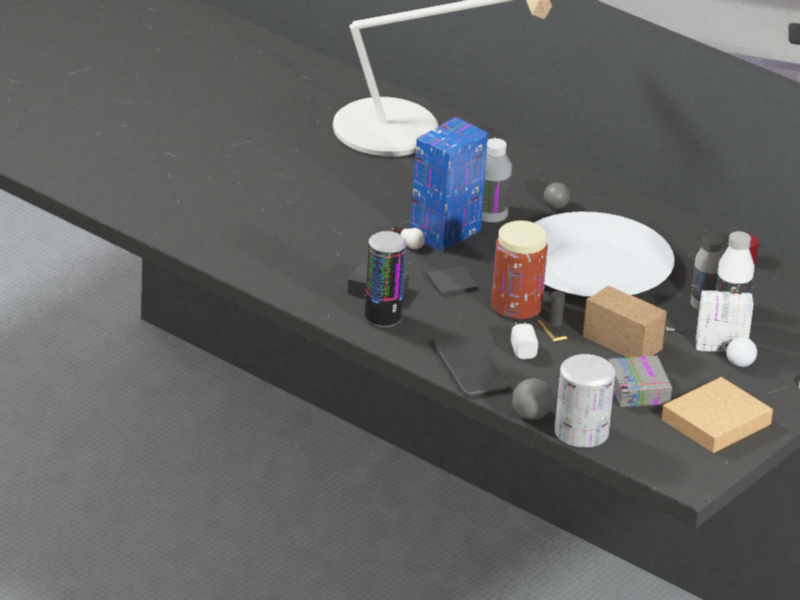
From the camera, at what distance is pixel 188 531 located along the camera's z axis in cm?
626.0

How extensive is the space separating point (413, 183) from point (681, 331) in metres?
0.462

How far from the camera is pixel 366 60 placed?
5628 millimetres

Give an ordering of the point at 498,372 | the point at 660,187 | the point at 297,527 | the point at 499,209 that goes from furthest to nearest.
the point at 297,527
the point at 660,187
the point at 499,209
the point at 498,372

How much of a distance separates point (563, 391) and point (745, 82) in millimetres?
884

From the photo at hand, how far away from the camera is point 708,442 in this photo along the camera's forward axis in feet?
16.476

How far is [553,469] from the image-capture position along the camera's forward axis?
6280 mm

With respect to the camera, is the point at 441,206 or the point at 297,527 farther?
the point at 297,527

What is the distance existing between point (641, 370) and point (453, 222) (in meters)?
0.437

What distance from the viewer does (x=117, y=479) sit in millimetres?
6376

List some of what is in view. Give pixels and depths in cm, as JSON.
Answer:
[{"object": "can", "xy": [584, 401], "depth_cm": 496.9}]

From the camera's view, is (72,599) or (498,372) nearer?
(498,372)

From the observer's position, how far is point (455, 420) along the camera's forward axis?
6384mm

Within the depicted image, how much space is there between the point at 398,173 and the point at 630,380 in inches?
26.23

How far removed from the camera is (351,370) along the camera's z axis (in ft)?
21.328

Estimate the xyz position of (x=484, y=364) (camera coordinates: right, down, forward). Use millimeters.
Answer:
(119, 91, 5160)

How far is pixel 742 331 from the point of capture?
17.115ft

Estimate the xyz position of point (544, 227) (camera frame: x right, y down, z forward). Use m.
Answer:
(0.216, -0.108, 5.465)
